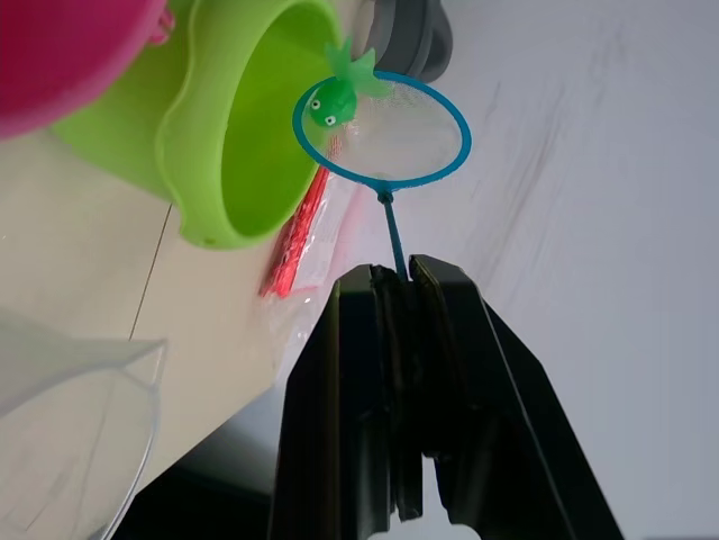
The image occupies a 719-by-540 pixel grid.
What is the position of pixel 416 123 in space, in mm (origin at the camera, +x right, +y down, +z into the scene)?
(25, -63, 192)

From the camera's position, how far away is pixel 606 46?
0.615 m

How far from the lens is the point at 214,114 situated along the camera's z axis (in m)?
0.156

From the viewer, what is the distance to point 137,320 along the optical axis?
0.315 metres

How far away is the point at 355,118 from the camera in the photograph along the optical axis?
0.185m

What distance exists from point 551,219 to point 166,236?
0.548m

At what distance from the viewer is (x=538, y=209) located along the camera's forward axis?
2.162 ft

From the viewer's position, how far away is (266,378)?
60.9 cm

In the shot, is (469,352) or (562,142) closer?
(469,352)

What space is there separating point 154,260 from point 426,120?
8.58 inches

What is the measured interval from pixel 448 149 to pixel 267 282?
0.347m

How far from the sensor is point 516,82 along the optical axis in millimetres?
648

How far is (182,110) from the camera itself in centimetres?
15.2

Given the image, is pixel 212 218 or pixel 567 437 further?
pixel 212 218

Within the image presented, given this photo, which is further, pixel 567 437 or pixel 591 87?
pixel 591 87

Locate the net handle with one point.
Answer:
(393, 233)

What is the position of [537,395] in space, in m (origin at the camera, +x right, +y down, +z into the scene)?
(0.025, 0.018, 0.062)

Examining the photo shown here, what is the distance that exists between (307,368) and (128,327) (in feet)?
0.947
